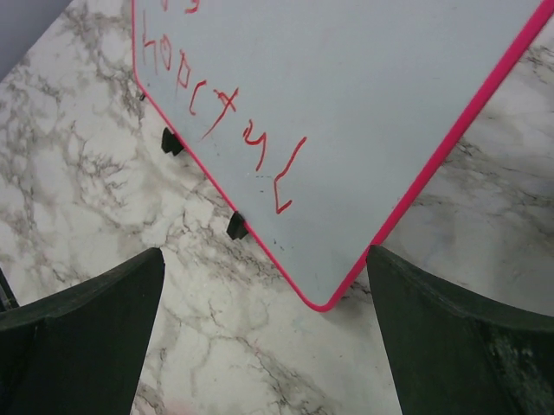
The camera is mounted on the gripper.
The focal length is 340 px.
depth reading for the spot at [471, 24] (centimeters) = 14.4
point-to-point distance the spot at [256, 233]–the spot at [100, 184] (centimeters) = 26.5
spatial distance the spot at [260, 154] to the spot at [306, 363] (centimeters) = 19.2
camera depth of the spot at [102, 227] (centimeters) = 43.7
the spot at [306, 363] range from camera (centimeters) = 30.7
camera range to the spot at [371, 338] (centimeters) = 29.6
